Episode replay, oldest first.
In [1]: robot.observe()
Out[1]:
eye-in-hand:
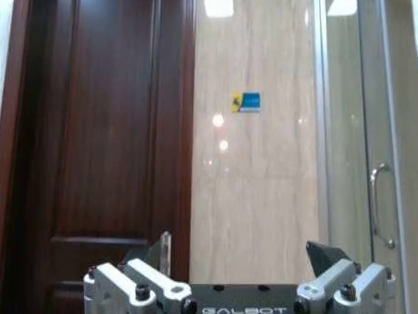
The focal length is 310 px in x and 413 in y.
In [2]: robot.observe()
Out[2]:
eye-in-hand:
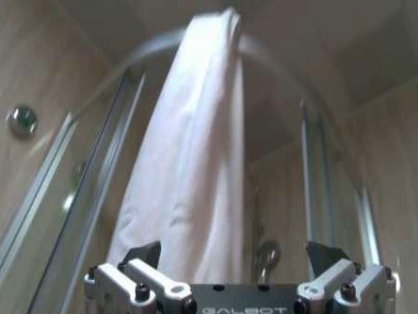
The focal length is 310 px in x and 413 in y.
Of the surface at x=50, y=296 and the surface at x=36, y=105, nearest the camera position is the surface at x=50, y=296.
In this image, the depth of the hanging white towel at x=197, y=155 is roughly 49 centimeters.
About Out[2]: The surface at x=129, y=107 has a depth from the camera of 90 centimeters.
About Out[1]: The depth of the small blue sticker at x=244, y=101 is 124 centimeters.
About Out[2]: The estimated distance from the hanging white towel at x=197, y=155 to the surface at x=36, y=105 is 91 centimeters.
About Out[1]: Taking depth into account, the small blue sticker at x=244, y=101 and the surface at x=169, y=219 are 48 centimeters apart.
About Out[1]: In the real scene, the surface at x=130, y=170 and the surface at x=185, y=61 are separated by 42 centimeters, point to point.
